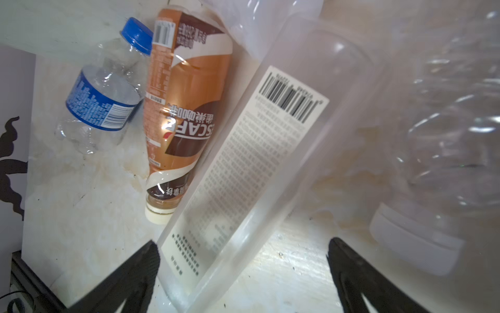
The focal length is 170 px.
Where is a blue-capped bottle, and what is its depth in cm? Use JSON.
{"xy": [108, 90], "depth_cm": 17.9}
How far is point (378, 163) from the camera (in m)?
0.11
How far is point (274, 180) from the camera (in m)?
0.08
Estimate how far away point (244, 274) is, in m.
0.15
